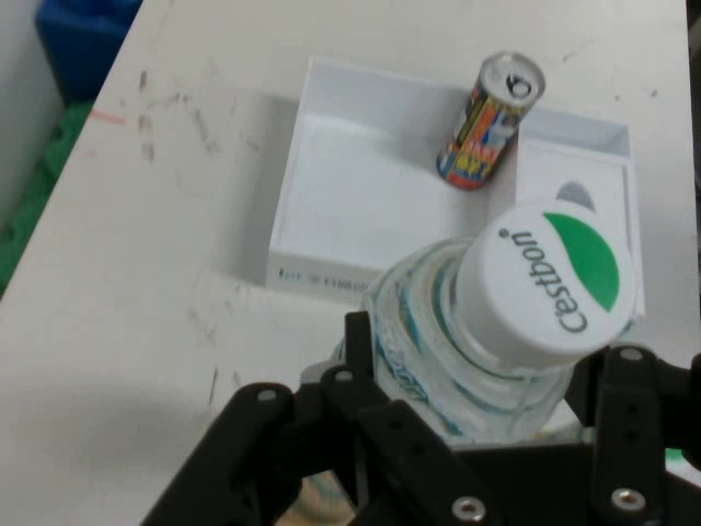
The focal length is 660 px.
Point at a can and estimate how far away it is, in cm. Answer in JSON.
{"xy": [487, 121], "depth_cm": 54.9}
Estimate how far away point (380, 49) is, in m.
0.702
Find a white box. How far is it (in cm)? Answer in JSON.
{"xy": [329, 208], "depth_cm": 60.7}
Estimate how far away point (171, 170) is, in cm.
60.1
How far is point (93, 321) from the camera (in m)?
0.532
